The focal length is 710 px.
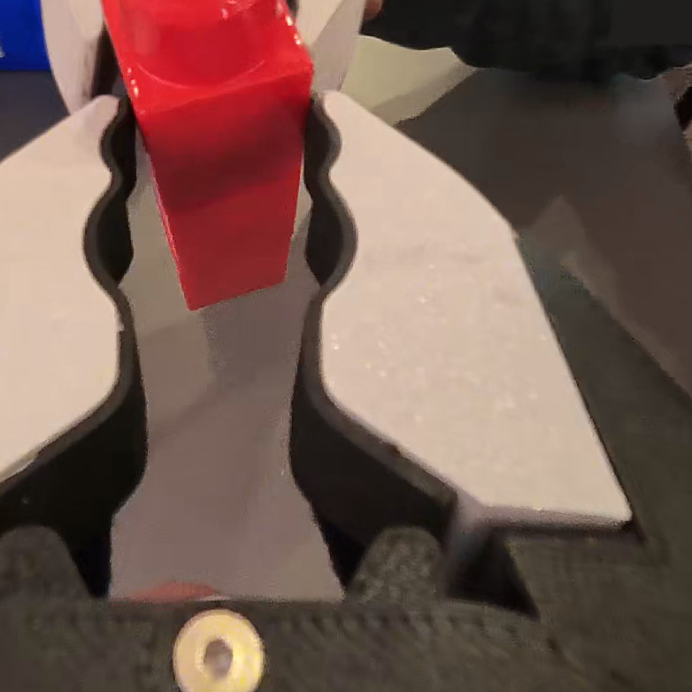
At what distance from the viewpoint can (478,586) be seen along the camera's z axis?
0.074m

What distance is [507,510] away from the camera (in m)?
0.071

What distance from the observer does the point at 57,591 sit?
0.194 feet

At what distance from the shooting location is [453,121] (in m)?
0.475

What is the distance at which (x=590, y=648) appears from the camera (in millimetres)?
65

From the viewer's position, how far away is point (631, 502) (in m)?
0.074

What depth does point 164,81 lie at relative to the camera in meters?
0.107

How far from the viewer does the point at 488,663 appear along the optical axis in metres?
0.059

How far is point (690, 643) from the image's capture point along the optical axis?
2.60 inches
